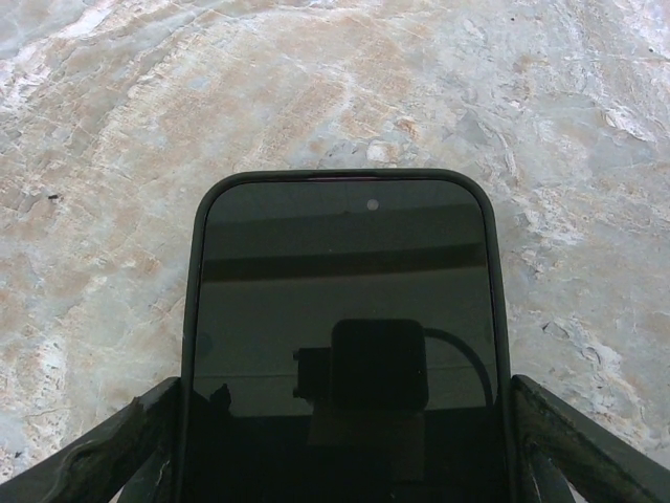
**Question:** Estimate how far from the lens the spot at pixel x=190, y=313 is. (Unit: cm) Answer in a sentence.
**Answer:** The spot at pixel x=190, y=313 lies at roughly 9.6 cm from the camera.

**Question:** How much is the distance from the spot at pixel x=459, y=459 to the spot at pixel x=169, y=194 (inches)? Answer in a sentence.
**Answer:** Between the spot at pixel x=459, y=459 and the spot at pixel x=169, y=194, the distance is 3.9 in.

